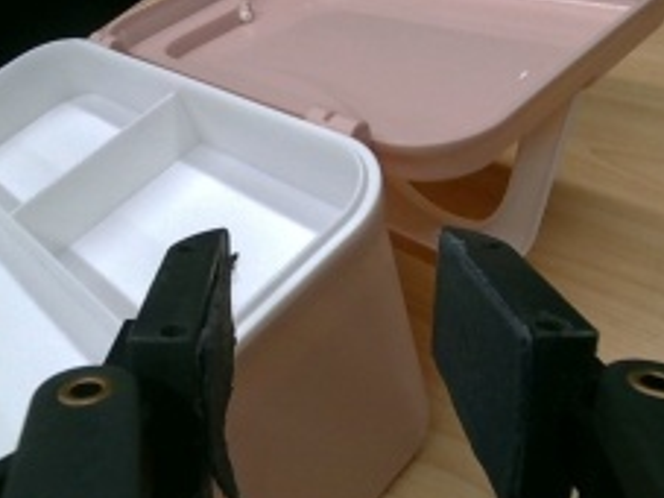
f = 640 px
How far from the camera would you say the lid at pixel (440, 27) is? 29.2 cm
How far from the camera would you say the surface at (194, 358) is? 7.3 cm
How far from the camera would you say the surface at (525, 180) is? 23.8 cm
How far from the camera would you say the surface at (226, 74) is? 27.8 cm
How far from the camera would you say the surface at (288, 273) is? 14.6 cm
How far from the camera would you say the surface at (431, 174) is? 19.5 cm
